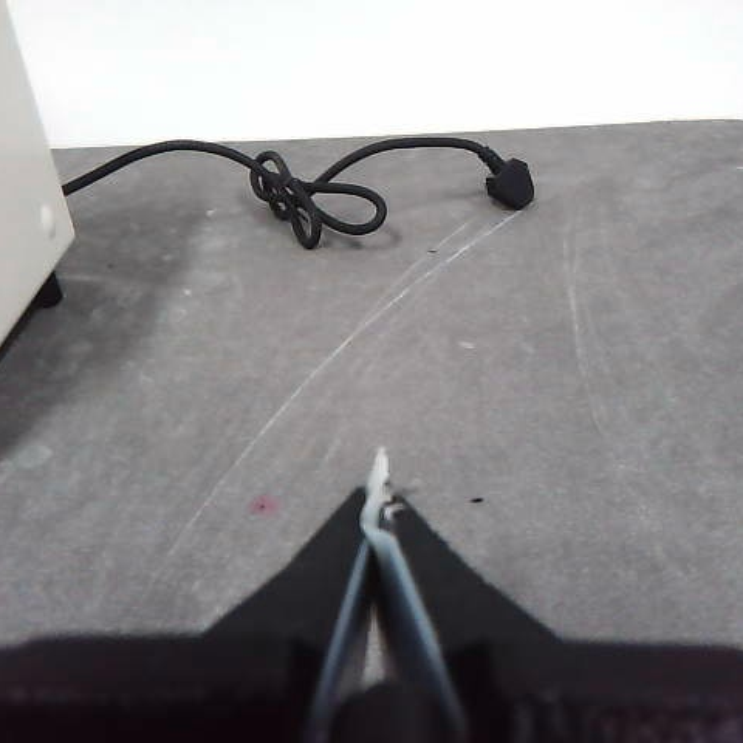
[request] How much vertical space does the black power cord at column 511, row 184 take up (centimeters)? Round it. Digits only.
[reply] 4
